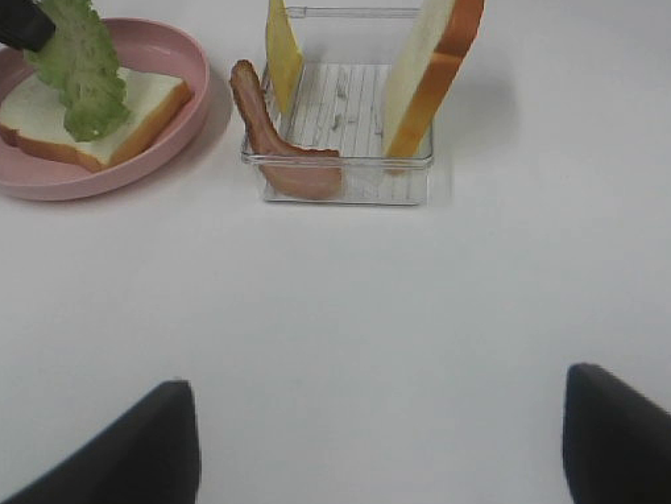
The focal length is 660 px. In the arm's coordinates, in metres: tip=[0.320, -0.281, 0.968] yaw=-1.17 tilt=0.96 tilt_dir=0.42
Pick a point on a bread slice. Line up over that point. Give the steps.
Bread slice: pixel (442, 36)
Going straight down, the gripper lands: below the image
Gap right in the image ≈ 0.047 m
Gap up in the image ≈ 0.300 m
Image right, in the arm's axes = (cos(yaw), sin(yaw)) = (cos(-1.17), sin(-1.17)) = (0.390, -0.921)
Image up, in the arm's axes = (-sin(yaw), cos(yaw)) = (0.921, 0.390)
Move = gap right * image right + gap up * image up = 0.047 * (0.390, -0.921) + 0.300 * (0.921, 0.390) = (0.295, 0.074) m
Target = tip + move = (0.320, -0.281) + (0.295, 0.074) = (0.615, -0.207) m
Length of the move = sqrt(0.295^2 + 0.074^2) = 0.304 m
Lined up to begin with (within 0.02 m)? 0.304 >= 0.02, so no
